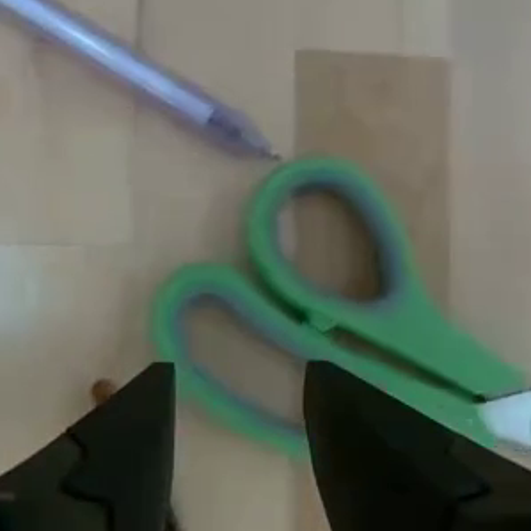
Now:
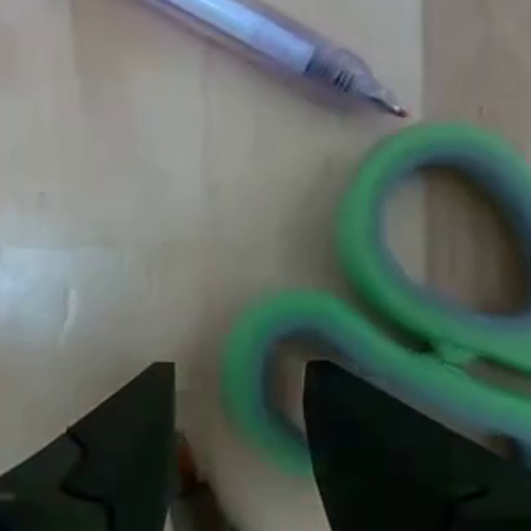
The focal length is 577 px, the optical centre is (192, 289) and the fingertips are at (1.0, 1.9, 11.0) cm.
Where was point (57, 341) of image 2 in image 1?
[19, 323]
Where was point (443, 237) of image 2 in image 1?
[313, 240]
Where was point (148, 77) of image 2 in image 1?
[91, 122]
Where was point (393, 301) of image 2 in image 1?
[283, 284]
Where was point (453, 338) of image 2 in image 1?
[322, 313]
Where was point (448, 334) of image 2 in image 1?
[318, 310]
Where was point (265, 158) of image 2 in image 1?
[178, 184]
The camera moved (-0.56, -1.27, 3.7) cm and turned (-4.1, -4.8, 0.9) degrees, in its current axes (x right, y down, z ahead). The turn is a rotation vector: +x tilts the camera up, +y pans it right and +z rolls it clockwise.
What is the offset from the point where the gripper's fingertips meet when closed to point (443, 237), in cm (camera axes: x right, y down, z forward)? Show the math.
Match in image 1: (313, 240)
Lens distortion: small
With the camera's turn undone = (313, 240) rotated by (4.1, 4.8, -0.9) degrees = (365, 194)
Disparity in x = 365 − 443 = -78 px
Pixels from centre = 365 − 192 = 173 px
Depth = (focal length × move right − pixels from centre × move ahead) / disparity = (577 × (-0.56) − 173 × 3.7) / (-78) = (-323.12 − 640.1) / (-78) = -963.22 / (-78) = 12.3 cm
Right of the camera = (x − centre x) × depth / focal length = (443 − 192) × 12.3 / 577 = 5.4 cm
Down from the camera = (y − centre y) × depth / focal length = (237 − 289) × 12.3 / 577 = -1.1 cm
Offset = (right, down, depth) − fingertips = (5.4, -1.1, 12.3) − (1.0, 1.9, 11.0) = (4.4, -3.0, 1.3) cm
Between the fingers? no
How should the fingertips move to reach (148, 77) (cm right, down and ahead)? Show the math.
Match in image 1: (91, 122)
Lens distortion: small, but the parallax is too slight for a reliable depth
Estimated depth ≈ 11.0 cm
Right of the camera = (x − centre x) × depth / focal length = (148 − 192) × 11.0 / 577 = -0.8 cm
Down from the camera = (y − centre y) × depth / focal length = (77 − 289) × 11.0 / 577 = -4.0 cm
Offset = (right, down, depth) − fingertips = (-0.8, -4.0, 11.0) − (1.0, 1.9, 11.0) = (-1.8, -5.9, 0.0) cm
Between the fingers? no
